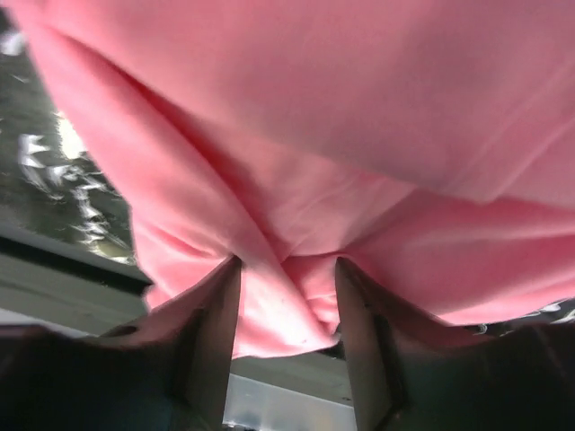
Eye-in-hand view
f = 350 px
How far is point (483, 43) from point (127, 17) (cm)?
8.1
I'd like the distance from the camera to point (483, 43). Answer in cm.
7.8
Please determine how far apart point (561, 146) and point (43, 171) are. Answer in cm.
18.3
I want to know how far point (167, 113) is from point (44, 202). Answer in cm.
10.1
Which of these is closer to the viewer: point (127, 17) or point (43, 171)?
point (127, 17)
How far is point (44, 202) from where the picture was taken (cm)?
16.3
